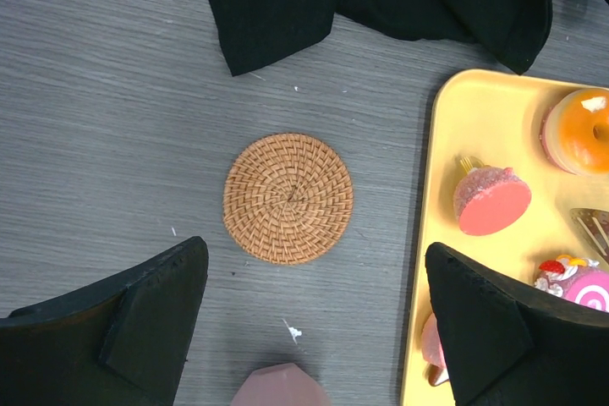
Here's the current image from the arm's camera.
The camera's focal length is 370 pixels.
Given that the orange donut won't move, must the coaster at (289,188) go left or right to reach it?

right

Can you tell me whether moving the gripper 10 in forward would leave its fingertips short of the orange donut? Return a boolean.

false

